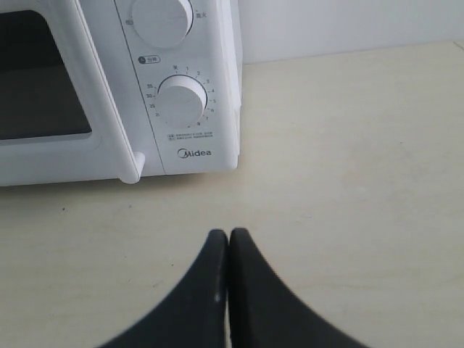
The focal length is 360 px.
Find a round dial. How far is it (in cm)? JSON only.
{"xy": [163, 22], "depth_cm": 28.2}
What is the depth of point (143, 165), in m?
0.390
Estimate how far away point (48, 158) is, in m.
0.376
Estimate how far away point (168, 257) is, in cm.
33.2
